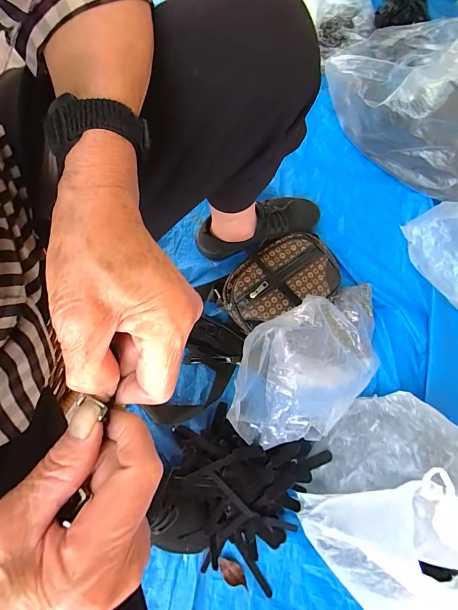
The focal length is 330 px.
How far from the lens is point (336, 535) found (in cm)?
55.4

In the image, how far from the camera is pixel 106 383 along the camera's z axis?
0.165 metres

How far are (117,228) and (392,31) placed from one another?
781 mm

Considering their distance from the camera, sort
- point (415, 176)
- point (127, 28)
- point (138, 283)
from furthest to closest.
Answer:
1. point (415, 176)
2. point (127, 28)
3. point (138, 283)

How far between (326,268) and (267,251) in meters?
0.115

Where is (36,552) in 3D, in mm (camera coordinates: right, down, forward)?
(-79, 97, 157)

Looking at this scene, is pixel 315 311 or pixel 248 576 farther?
pixel 248 576

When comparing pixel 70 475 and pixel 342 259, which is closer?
pixel 70 475

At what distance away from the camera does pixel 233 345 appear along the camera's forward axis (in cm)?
63.0

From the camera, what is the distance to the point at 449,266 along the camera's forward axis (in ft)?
1.916

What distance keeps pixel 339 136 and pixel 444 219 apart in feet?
0.896

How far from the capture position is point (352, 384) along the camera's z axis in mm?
585

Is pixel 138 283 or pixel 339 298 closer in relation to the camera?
pixel 138 283

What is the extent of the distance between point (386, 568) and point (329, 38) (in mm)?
934

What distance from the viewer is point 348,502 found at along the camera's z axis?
1.857 ft

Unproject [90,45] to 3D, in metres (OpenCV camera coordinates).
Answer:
(-0.082, -0.155, 0.166)

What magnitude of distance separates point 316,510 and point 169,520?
226mm

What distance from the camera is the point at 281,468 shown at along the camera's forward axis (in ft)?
1.989

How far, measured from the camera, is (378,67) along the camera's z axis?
55.2cm

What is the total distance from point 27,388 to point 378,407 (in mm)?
545

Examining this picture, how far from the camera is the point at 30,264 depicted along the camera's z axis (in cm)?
26.5

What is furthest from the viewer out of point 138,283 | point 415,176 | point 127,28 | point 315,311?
point 415,176

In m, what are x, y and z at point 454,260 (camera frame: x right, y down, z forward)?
(0.391, -0.089, 0.575)
